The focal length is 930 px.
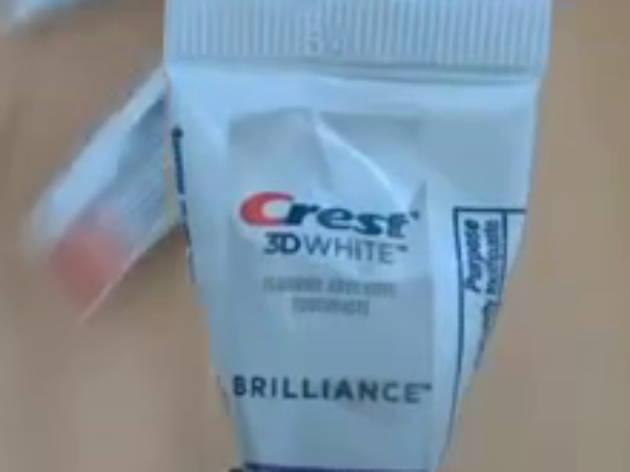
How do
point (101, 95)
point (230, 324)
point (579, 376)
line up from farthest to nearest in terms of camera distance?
point (101, 95), point (579, 376), point (230, 324)

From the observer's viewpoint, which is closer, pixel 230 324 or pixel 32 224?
pixel 230 324

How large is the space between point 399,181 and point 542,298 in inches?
5.17

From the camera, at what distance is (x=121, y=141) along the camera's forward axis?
19.9 centimetres

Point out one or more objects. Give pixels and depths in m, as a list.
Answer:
- white toothpaste tube [342, 313]: 0.079 m

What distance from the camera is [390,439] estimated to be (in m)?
0.078

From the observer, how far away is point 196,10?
0.084 meters

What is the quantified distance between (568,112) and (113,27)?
106 mm

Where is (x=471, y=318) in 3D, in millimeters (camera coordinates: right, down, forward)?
(13, 7, 80)

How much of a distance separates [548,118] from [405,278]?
145mm

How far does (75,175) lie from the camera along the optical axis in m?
0.202

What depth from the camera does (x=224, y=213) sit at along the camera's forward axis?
8.1 centimetres

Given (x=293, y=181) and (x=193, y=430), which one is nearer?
(x=293, y=181)

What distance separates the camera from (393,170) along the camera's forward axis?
0.081 meters

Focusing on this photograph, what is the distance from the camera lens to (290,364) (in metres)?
0.078

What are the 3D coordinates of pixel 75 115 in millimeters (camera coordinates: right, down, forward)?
(-56, -28, 219)

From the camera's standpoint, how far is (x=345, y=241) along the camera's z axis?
8.0cm
